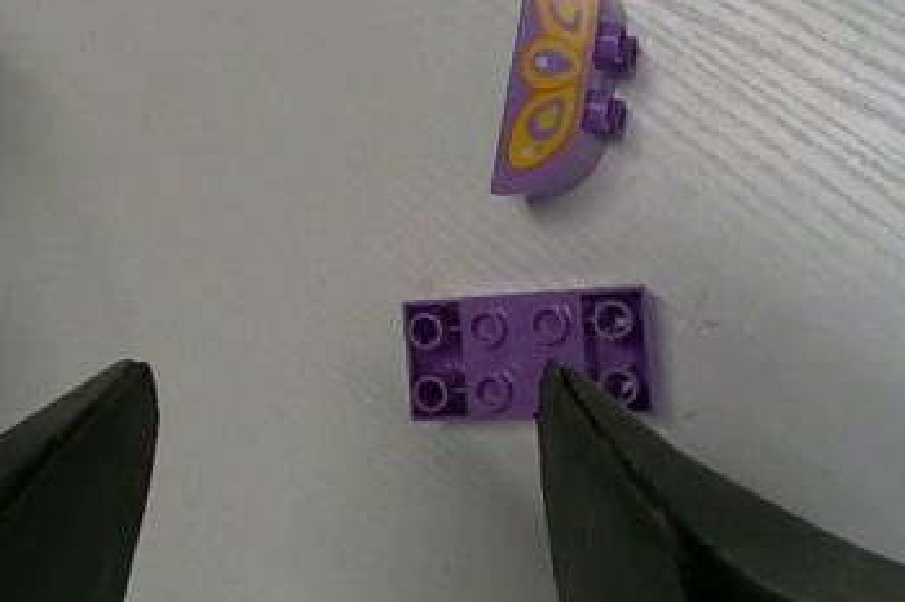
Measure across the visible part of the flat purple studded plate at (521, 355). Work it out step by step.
Real size ≈ 6.5 cm
Edges: (408, 363), (658, 348)
Apparent size = sqrt((658 - 408)^2 + (363 - 348)^2) = 250 px
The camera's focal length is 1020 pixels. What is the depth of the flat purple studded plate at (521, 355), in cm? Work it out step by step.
Distance from the camera = focal length * real size / apparent size = 1020 * 6.5 / 250 = 26.5 cm
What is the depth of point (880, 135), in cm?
23.6
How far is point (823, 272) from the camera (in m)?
0.241
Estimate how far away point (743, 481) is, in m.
0.250
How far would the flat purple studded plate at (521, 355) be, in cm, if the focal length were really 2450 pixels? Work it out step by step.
Distance from the camera = focal length * real size / apparent size = 2450 * 6.5 / 250 = 63.7 cm
